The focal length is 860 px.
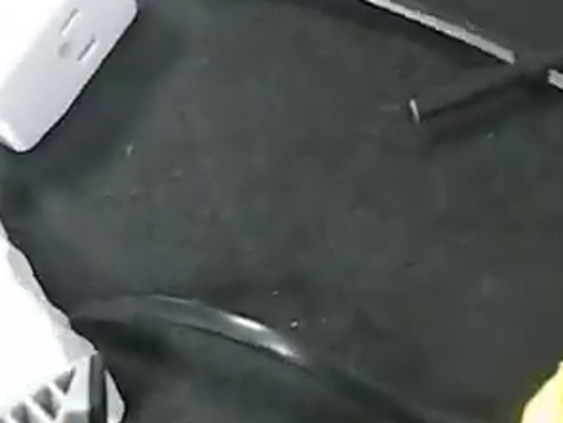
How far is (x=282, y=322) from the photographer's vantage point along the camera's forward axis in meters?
0.19

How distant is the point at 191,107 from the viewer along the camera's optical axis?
21.2 cm

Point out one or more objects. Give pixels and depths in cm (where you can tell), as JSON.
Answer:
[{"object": "cord", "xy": [278, 349]}, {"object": "socket block", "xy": [33, 44], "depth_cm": 19.7}]

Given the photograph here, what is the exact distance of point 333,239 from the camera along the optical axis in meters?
0.19

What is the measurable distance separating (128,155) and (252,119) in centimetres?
3.2

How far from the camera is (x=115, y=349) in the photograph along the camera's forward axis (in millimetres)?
192

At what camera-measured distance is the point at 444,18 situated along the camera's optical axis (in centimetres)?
20.4

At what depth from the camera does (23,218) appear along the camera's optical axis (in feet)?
0.69

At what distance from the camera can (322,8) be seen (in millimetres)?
215

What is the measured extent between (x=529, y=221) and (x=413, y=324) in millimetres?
32

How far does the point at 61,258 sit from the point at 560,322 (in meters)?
0.11

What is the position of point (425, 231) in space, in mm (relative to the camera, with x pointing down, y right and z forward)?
(4, 30, 188)

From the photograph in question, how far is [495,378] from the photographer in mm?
174

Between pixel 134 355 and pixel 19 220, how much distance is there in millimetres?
48

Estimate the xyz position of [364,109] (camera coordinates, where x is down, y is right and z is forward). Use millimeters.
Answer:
(-23, 19, 202)
